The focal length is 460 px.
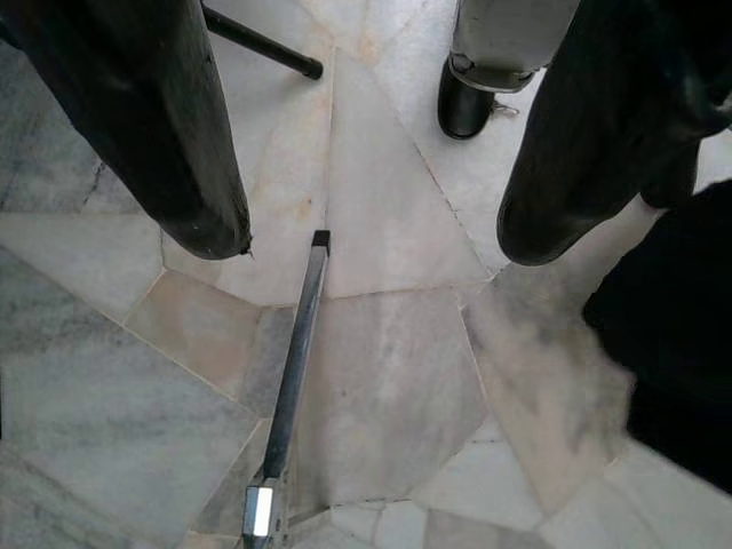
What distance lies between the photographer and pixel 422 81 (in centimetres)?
60.7

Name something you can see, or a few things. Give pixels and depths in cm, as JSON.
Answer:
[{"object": "rack foot bar", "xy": [293, 367], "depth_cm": 43.6}]

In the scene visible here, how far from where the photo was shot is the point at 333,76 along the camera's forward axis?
61.2 cm

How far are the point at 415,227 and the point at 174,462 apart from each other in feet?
1.647

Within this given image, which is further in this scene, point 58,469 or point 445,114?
point 58,469

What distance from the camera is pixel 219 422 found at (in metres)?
0.673

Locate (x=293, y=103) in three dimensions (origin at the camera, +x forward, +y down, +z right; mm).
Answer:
(618, -240, -99)

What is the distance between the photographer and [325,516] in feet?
2.218

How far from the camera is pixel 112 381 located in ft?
2.236

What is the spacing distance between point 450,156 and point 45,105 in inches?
22.64

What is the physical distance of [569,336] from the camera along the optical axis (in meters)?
0.621

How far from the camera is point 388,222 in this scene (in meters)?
0.625

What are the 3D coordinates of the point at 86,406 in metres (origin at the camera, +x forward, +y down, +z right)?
(0.691, 0.191, -0.426)

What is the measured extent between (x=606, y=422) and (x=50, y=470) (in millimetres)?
834

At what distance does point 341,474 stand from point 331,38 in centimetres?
60.8

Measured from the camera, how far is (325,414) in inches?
25.91
